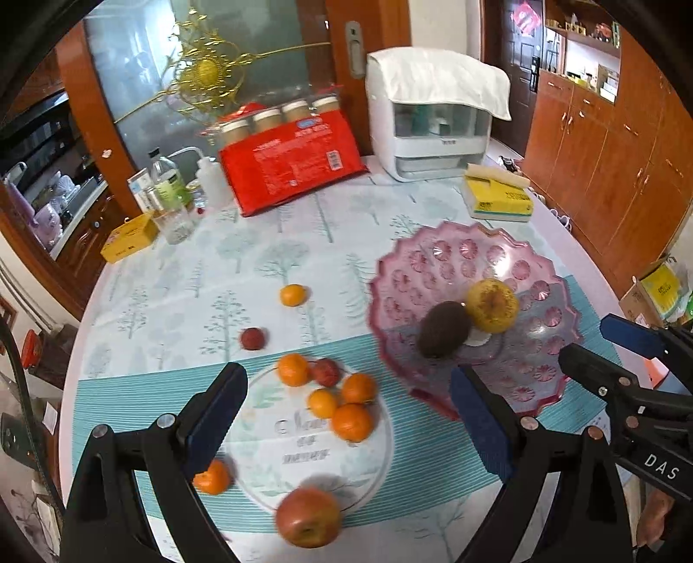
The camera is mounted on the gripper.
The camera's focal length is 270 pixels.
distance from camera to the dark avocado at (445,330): 26.8 centimetres
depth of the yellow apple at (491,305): 28.3 centimetres
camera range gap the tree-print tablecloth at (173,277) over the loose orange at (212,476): 23.2 centimetres
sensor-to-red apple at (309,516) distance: 17.1 centimetres
